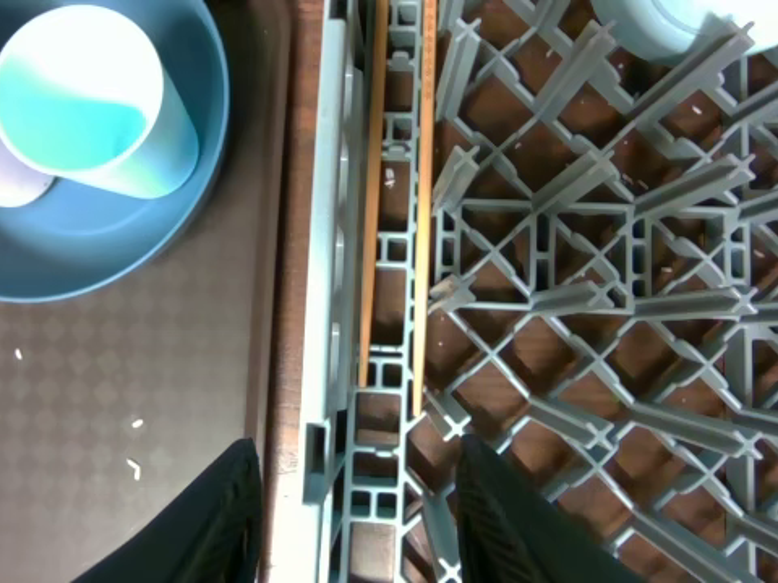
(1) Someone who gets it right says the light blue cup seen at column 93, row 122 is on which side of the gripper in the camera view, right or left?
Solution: Left
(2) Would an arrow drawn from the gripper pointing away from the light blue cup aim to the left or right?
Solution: Right
